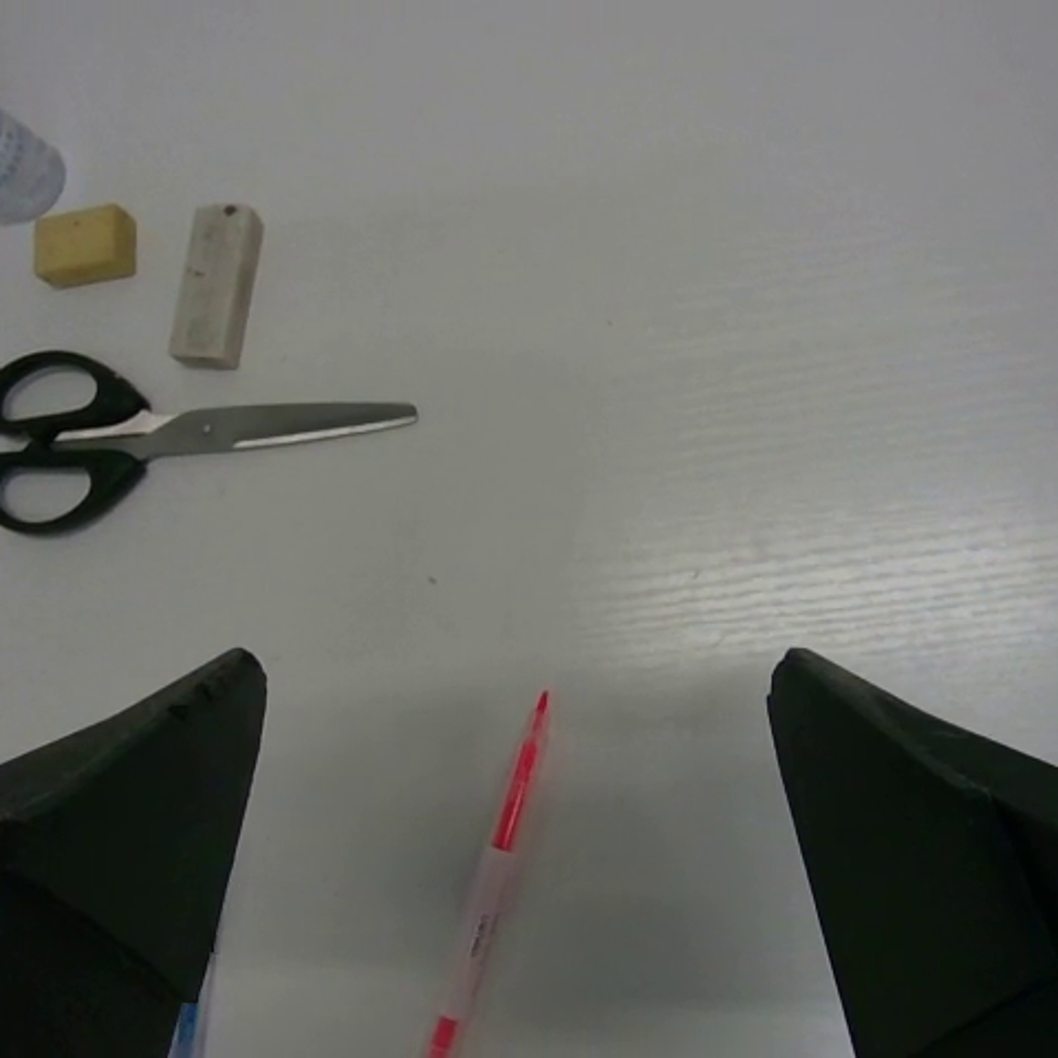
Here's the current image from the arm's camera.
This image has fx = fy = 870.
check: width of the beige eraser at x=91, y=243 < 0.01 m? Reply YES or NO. NO.
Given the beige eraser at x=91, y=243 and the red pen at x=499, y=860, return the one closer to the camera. The red pen is closest.
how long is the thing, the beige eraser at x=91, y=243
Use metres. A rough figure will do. Looks like 0.04 m.
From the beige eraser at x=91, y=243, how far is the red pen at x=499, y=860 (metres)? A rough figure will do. They're about 0.25 m apart.
